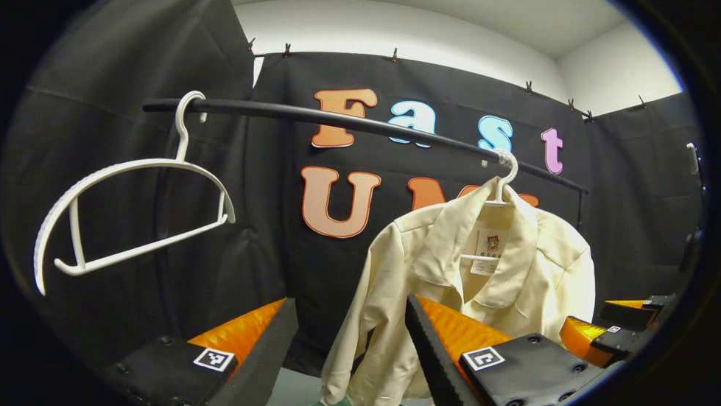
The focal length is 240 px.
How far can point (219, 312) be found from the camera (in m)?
0.748

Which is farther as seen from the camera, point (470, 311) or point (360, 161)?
point (360, 161)

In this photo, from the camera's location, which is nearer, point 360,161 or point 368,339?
point 368,339

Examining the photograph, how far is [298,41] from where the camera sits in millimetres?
1054

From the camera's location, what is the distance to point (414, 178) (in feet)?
3.148

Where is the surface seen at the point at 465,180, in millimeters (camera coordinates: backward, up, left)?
(-953, 105, -457)

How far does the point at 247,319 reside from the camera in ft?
0.339

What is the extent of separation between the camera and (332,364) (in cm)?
40.6

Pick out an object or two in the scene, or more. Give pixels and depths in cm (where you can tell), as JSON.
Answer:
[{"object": "white wall", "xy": [396, 35], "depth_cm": 104.3}, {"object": "black rail", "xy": [367, 124], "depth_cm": 26.2}, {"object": "empty white hanger", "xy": [131, 216]}]

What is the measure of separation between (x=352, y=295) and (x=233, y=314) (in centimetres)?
55.6

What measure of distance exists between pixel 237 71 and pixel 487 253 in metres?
1.171

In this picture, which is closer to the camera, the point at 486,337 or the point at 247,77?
the point at 486,337

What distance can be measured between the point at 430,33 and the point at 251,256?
172.7cm

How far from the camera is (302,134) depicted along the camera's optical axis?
3.240 ft

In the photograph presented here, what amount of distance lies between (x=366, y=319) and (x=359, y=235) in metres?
0.586

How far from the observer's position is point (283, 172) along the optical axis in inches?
40.78

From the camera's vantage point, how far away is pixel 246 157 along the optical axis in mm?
947

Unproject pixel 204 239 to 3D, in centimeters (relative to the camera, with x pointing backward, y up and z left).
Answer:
(-72.5, -15.8, 57.5)
